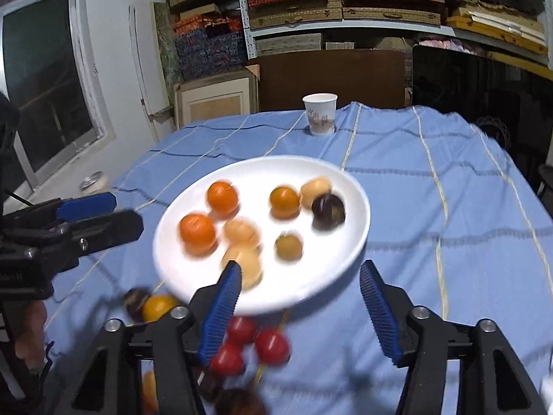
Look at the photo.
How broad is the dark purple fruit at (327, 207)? I'd estimate 3.6 cm.
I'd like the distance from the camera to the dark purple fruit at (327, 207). The depth is 27.3 cm.
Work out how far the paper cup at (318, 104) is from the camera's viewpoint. Roughly 46.3 cm from the viewpoint.
